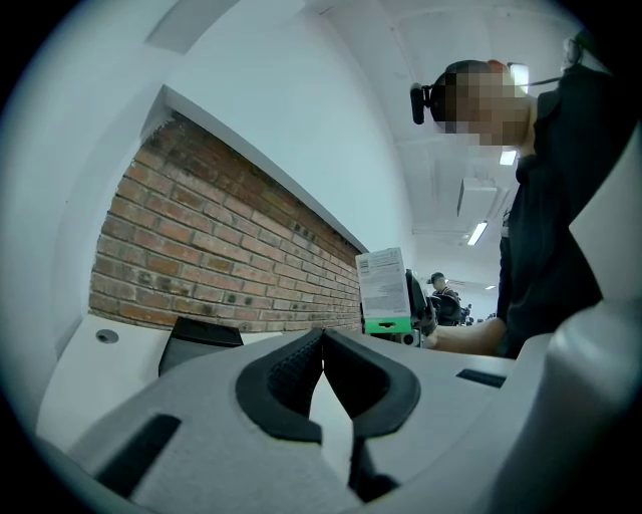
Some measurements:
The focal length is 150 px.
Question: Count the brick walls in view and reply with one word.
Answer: One

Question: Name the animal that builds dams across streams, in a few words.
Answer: The beaver

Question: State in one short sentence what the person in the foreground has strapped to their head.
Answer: A black device is strapped to the person's head.

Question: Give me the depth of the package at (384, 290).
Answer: 21.3 cm.

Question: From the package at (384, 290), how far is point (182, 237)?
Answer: 59.4 cm.

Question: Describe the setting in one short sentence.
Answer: It is an indoor room with white walls, a section of exposed brick and ceiling lights.

